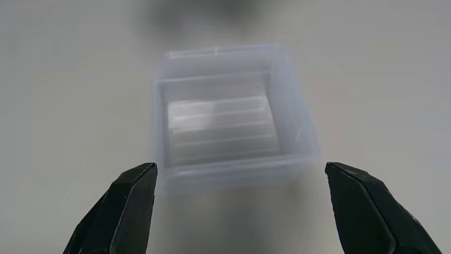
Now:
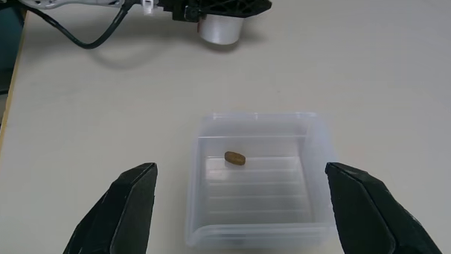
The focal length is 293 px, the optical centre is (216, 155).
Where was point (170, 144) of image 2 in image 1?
[128, 93]
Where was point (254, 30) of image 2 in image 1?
out of view
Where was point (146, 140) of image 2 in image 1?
[101, 91]
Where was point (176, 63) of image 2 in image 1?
[128, 6]
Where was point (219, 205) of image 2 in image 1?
[186, 150]
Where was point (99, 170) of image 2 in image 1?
[52, 127]
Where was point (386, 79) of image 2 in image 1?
[353, 7]
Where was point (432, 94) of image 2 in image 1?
[399, 20]
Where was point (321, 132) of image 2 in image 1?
[287, 66]
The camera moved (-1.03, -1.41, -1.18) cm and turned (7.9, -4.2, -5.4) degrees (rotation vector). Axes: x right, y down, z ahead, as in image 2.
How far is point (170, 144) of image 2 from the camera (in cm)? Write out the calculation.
Same point in image 1: (128, 93)
Lens distortion: small
Corrected for the turn = (128, 93) rotated by (-7.9, 4.2, 5.4) degrees = (157, 128)
Parallax in y = 128 - 144 = -16 px
Pixels from centre = 128 - 155 = -27 px
Depth = (focal length · move down - pixels from centre · move ahead) / parallax = (293 · (-1.41) - (-27) · (-1.18)) / (-16) = (-413.13 - 31.86) / (-16) = -444.99 / (-16) = 27.8 cm
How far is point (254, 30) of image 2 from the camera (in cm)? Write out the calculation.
Same point in image 1: out of view, so can't triangulate
Estimated depth ≈ 41.2 cm
